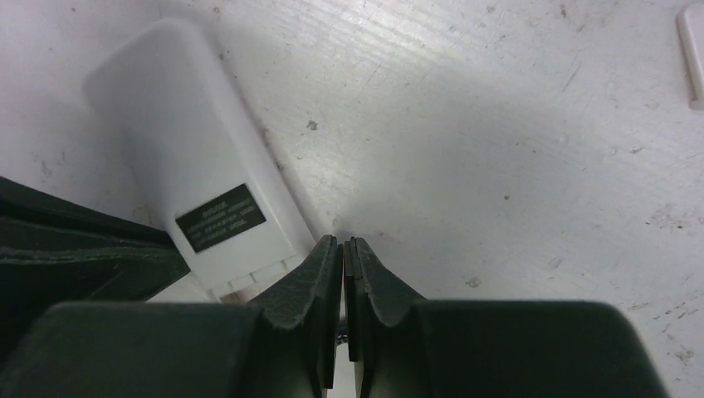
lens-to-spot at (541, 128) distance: 13.2 cm
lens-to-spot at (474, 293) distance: 15.5 cm
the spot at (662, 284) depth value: 14.1 cm
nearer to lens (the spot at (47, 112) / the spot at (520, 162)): the spot at (520, 162)
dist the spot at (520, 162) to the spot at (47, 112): 20.6 cm
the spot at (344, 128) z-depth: 14.3 cm
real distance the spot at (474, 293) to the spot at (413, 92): 8.9 cm
